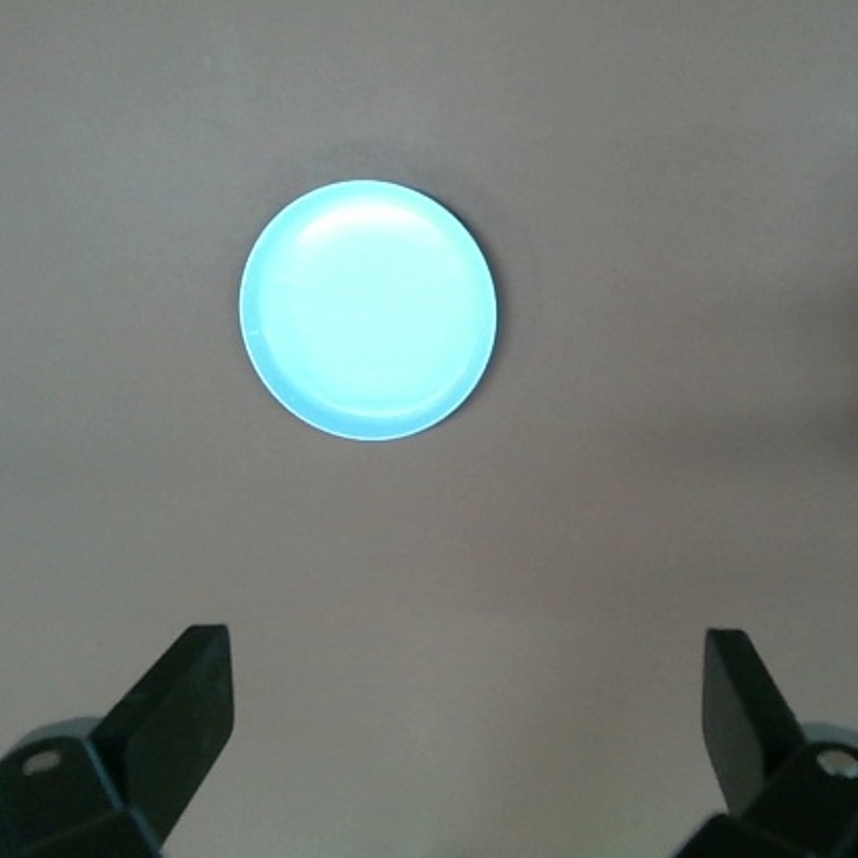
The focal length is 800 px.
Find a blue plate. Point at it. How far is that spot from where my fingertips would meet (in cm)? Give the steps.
Where the fingertips would meet: at (466, 673), depth ≈ 16.4 cm
Blue plate: at (366, 290), depth ≈ 57.6 cm
Ahead = object depth - fingertip depth = 57.6 - 16.4 = 41.2 cm
Right of the fingertips ≈ -9.8 cm
Down from the fingertips ≈ -12.0 cm
Straight-line distance = √(ahead² + right² + down²) = √(41.2² + (-9.8)² + (-12.0)²) = 44.0 cm
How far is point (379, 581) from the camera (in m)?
0.62
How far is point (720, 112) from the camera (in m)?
0.54
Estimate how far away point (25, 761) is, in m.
0.10
